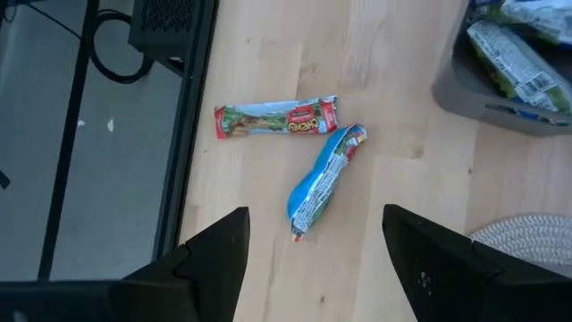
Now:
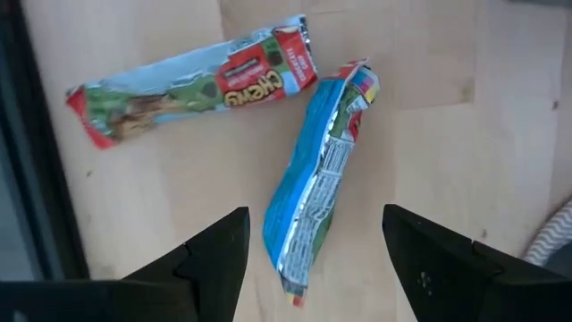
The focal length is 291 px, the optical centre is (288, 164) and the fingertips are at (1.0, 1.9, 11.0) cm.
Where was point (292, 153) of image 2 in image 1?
[315, 160]
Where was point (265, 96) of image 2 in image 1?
[308, 129]
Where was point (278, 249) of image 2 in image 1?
[294, 210]
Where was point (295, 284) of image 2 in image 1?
[298, 229]
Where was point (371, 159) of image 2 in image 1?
[358, 177]
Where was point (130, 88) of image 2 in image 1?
[244, 112]
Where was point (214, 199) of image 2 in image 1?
[267, 179]
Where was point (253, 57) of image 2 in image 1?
[307, 110]
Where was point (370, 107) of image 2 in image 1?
[360, 146]
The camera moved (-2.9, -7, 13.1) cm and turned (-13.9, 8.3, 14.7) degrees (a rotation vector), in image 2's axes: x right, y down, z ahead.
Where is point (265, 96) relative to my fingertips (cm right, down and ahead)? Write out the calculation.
Match in image 1: (308, 129)
Lens distortion: small
With the camera's turn undone = (308, 129) rotated by (13.9, -8.3, -14.7) degrees = (246, 55)
Shift in y = 55 - 96 = -41 px
Pixels from centre = 55 - 164 = -109 px
Depth = (focal length · move down - pixels from centre · move ahead) / shift = (291 · (-7) - (-109) · 13.1) / (-41) = (-2037 - (-1427.9)) / (-41) = -609.1 / (-41) = 14.9 cm
Right of the camera = (x - centre x) · depth / focal length = (265 - 288) · 14.9 / 291 = -1.2 cm
Down from the camera = (y - centre y) · depth / focal length = (96 - 164) · 14.9 / 291 = -3.5 cm
Offset = (right, down, depth) - fingertips = (-1.2, -3.5, 14.9) - (1.0, 1.9, 11.0) = (-2.2, -5.4, 3.9) cm
Between the fingers? no
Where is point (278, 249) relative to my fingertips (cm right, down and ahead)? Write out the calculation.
Match in image 1: (294, 210)
Lens distortion: small
With the camera's turn undone = (294, 210) rotated by (13.9, -8.3, -14.7) degrees = (254, 142)
Shift in y = 142 - 249 = -107 px
Pixels from centre = 142 - 164 = -22 px
Depth = (focal length · move down - pixels from centre · move ahead) / shift = (291 · (-7) - (-22) · 13.1) / (-107) = (-2037 - (-288.2)) / (-107) = -1748.8 / (-107) = 16.3 cm
Right of the camera = (x - centre x) · depth / focal length = (278 - 288) · 16.3 / 291 = -0.6 cm
Down from the camera = (y - centre y) · depth / focal length = (249 - 164) · 16.3 / 291 = 4.8 cm
Offset = (right, down, depth) - fingertips = (-0.6, 4.8, 16.3) - (1.0, 1.9, 11.0) = (-1.6, 2.9, 5.3) cm
Between the fingers? no
